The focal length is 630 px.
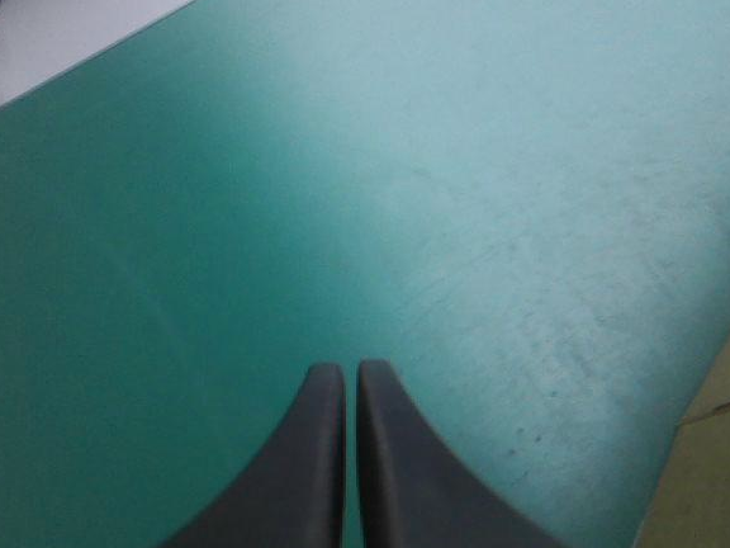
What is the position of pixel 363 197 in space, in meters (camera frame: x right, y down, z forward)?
(-0.001, -0.037, 0.296)

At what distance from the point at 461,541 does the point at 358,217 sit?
0.23 metres

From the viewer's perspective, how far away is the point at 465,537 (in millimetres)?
67

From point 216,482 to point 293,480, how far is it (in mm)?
201

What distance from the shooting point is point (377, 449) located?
0.286 feet

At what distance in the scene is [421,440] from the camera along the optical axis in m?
0.09

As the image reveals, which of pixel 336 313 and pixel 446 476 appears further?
pixel 336 313

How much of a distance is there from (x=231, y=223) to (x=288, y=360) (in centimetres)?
7.3

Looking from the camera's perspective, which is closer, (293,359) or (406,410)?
(406,410)

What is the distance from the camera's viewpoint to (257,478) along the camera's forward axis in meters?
0.08

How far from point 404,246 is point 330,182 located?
1.95 inches

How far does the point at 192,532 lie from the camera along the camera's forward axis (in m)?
0.07

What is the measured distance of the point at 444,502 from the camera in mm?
74

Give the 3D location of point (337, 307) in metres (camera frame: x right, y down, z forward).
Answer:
(-0.012, 0.015, 0.282)

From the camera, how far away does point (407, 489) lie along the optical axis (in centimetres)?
7.7

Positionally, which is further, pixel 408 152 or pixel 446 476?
pixel 408 152

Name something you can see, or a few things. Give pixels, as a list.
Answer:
- box (719,489)

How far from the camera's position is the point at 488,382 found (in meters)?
0.27
